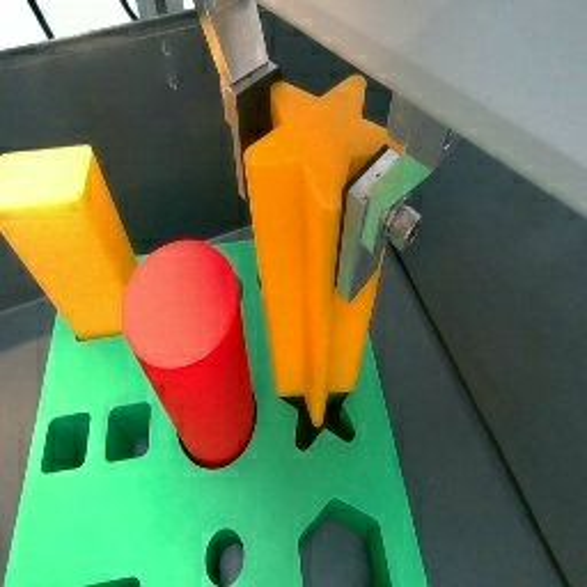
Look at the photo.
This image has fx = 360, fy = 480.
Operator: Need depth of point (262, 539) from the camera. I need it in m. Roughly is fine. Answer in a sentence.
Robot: Seen from the camera, point (262, 539) lies at a depth of 0.20 meters.
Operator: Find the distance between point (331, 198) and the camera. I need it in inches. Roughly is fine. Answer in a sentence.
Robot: The distance between the lens and point (331, 198) is 4 inches.
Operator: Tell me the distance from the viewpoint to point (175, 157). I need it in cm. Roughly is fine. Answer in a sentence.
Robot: The camera is separated from point (175, 157) by 31 centimeters.
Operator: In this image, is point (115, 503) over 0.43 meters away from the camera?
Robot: nope
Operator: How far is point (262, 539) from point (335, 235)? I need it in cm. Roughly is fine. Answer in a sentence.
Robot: The distance from point (262, 539) to point (335, 235) is 15 centimeters.
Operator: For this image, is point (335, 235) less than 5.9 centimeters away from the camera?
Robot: nope
